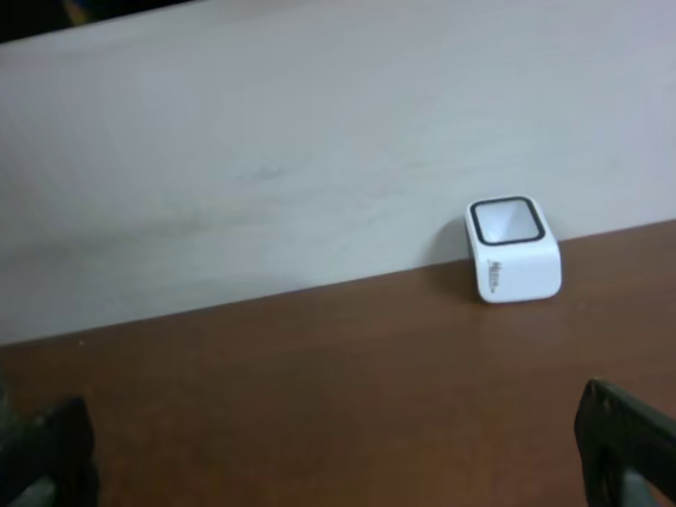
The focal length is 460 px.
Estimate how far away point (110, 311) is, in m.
0.674
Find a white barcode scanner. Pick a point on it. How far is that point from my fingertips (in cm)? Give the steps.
Where the fingertips would meet: pixel (319, 416), depth ≈ 9.5 cm
White barcode scanner: pixel (514, 248), depth ≈ 51.0 cm
Ahead = object depth - fingertip depth = 51.0 - 9.5 = 41.5 cm
Right of the fingertips ≈ 21.4 cm
Down from the fingertips ≈ -4.1 cm
Distance = sqrt(ahead^2 + right^2 + down^2) = sqrt(41.5^2 + 21.4^2 + (-4.1)^2) = 46.9 cm
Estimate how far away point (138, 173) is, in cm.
59.8
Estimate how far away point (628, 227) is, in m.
0.639
